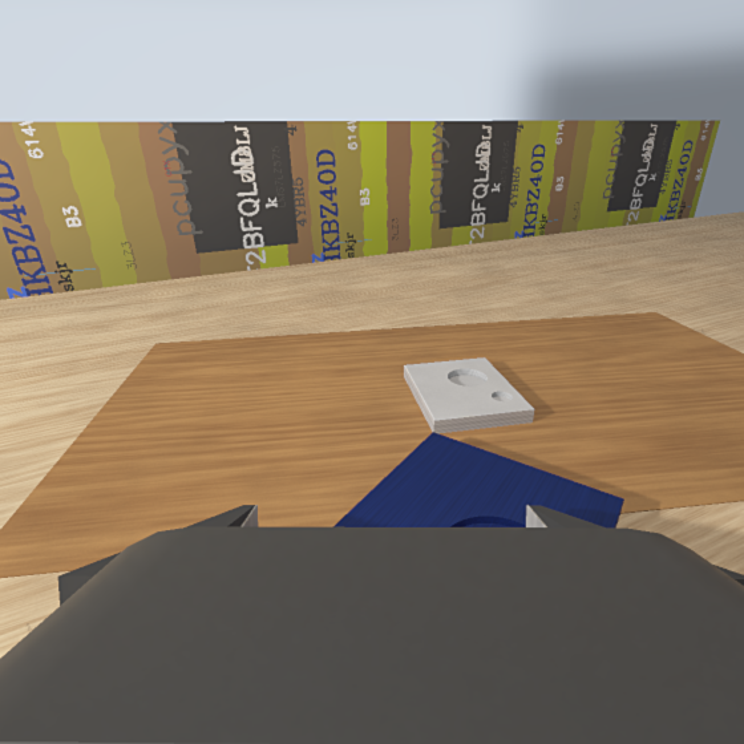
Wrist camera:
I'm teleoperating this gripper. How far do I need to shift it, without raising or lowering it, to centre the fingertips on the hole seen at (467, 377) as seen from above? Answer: 132 millimetres
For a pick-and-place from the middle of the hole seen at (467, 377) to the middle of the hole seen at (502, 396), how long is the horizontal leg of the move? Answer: 28 millimetres
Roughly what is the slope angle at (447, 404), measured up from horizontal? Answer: 0°
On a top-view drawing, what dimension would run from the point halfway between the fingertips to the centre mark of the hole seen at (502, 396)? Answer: 117 millimetres
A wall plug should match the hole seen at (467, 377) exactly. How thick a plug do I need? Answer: 23 millimetres
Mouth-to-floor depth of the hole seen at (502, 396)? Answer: 3 millimetres
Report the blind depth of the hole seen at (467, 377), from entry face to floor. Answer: 4 millimetres
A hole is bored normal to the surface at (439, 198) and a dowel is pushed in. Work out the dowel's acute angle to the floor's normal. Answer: 90°
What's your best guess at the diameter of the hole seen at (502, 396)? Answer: 11 millimetres
